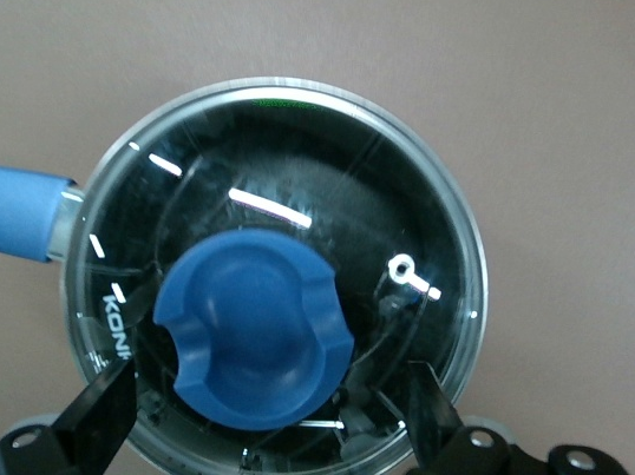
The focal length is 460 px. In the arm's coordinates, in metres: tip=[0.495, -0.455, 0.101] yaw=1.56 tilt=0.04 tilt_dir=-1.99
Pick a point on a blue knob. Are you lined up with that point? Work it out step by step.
Blue knob: at (253, 329)
Where the gripper would land: (272, 369)
Offset right in the image ≈ -0.004 m
Offset up in the image ≈ 0.020 m
Image right, in the arm's axes = (cos(yaw), sin(yaw)) = (cos(1.56), sin(1.56)) = (0.011, 1.000)
Image up, in the arm's axes = (-sin(yaw), cos(yaw)) = (-1.000, 0.011)
Move = offset right * image right + offset up * image up = -0.004 * (0.011, 1.000) + 0.020 * (-1.000, 0.011) = (-0.020, -0.004) m
Goal = tip + move = (0.495, -0.455) + (-0.020, -0.004) = (0.475, -0.459) m
Length of the move = sqrt((-0.020)^2 + (-0.004)^2) = 0.02040 m
Lined up (within 0.02 m)? 0.02040 >= 0.02, so no
